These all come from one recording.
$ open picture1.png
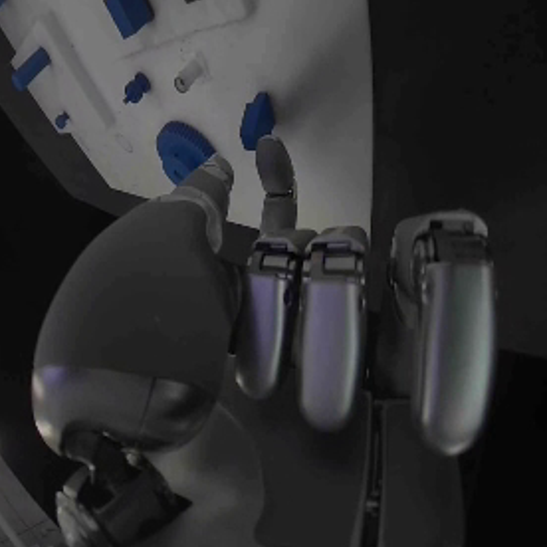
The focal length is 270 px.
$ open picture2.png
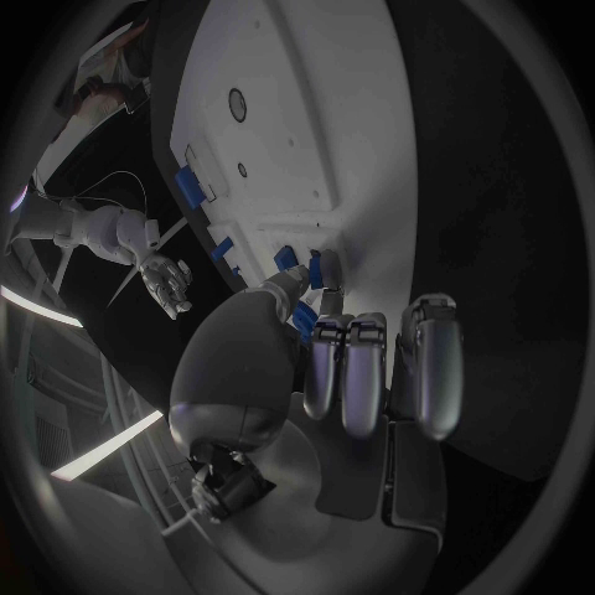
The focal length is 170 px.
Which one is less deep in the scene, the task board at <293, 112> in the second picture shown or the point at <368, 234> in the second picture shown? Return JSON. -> {"estimate": "task board at <293, 112> in the second picture shown"}
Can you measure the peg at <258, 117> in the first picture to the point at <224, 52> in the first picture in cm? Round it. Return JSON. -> {"estimate_cm": 4}
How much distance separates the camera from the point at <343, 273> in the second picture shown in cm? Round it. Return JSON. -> {"estimate_cm": 13}
